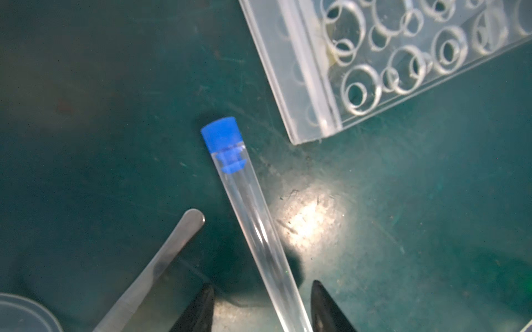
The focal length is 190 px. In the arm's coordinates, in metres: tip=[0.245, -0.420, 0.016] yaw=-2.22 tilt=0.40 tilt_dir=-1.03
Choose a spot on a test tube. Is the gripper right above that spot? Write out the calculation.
Test tube: pixel (253, 215)
Going straight down, the gripper lands at: (258, 277)
Error right in the image ≈ -0.003 m
Error up in the image ≈ 0.033 m
Image right, in the arm's axes = (cos(yaw), sin(yaw)) = (cos(-2.22), sin(-2.22)) = (-0.605, -0.797)
Image up, in the arm's axes = (-sin(yaw), cos(yaw)) = (0.797, -0.605)
Move = error right × image right + error up × image up = -0.003 × (-0.605, -0.797) + 0.033 × (0.797, -0.605) = (0.028, -0.018) m
Goal = tip + move = (0.245, -0.420) + (0.028, -0.018) = (0.273, -0.438) m
Distance to move = √(0.028² + (-0.018)²) = 0.033 m
Lined up (within 0.02 m)? 0.033 ≥ 0.02, so no
